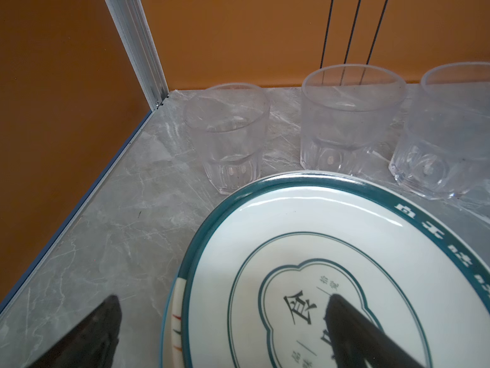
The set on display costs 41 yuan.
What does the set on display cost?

The set costs 41 yuan.

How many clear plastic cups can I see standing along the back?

There are three clear cups.

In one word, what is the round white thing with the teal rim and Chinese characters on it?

Plate

Fingertips: closer than 2 inches to the plate seen at (306, 250)? Yes or no?

no

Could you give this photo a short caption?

Tableware on a grey marbled surface

